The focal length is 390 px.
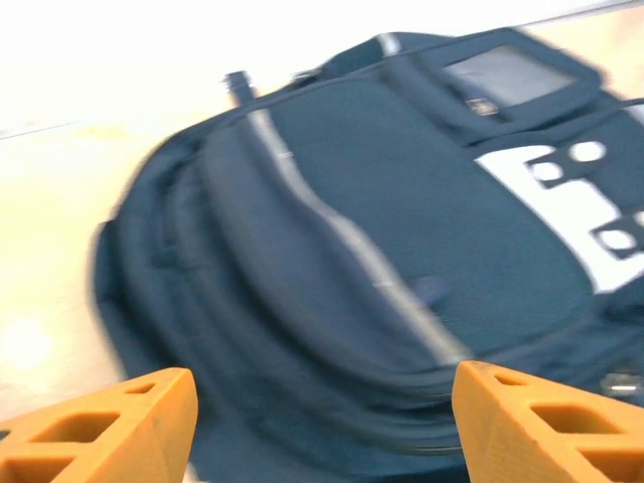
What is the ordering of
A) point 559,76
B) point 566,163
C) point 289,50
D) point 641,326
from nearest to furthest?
point 641,326
point 566,163
point 559,76
point 289,50

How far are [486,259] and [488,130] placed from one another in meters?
0.117

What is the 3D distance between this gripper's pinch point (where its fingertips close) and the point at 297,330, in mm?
97

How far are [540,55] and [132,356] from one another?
40.4 centimetres

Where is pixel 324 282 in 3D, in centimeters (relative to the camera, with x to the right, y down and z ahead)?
(0.3, 2.2, 20.4)

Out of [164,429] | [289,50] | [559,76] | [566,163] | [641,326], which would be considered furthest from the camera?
[289,50]

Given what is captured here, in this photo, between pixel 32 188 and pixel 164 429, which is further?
pixel 32 188

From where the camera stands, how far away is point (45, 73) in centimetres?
40.0

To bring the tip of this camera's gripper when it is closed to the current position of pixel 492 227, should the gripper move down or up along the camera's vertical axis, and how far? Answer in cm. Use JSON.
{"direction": "up", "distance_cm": 4.1}

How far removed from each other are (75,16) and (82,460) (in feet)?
1.438

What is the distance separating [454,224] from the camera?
8.91 inches

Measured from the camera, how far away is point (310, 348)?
7.33 inches

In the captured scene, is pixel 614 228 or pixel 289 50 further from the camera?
pixel 289 50

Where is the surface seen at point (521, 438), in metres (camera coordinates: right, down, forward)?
(0.033, 0.033, 0.063)

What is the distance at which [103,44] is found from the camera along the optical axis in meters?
0.396

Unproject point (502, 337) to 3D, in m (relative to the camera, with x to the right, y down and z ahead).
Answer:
(0.089, 0.047, 0.187)

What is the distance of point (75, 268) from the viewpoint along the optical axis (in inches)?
12.19

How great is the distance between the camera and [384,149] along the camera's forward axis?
267 mm

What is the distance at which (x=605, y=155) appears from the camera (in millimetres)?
271

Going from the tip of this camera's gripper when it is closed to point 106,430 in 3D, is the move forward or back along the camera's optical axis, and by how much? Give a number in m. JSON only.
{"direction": "back", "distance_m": 0.029}

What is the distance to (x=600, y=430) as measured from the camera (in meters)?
0.065

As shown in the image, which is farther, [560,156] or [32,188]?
[32,188]

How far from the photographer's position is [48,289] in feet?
0.983

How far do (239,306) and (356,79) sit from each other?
214mm

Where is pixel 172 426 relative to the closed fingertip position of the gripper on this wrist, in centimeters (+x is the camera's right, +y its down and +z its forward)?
(-3.1, 0.5, -1.2)

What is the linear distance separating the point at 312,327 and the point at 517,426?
0.131 m

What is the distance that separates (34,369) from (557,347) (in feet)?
1.063
